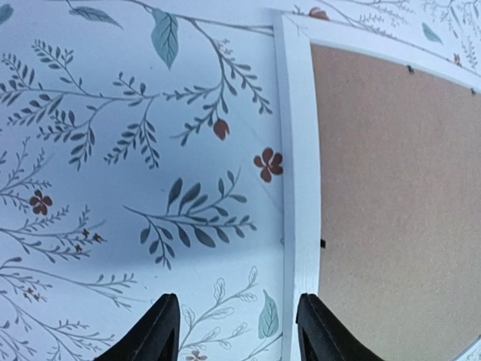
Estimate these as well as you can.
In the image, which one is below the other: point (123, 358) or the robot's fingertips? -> Point (123, 358) appears below the robot's fingertips in the image.
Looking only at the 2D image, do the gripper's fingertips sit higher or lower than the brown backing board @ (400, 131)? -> In the 2D image, the gripper's fingertips appear lower than the brown backing board @ (400, 131).
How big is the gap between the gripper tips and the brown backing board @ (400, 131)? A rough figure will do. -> Distance is 15cm.
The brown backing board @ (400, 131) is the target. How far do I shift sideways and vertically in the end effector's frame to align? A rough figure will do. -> The gripper should go 11cm to the right and 5cm up.
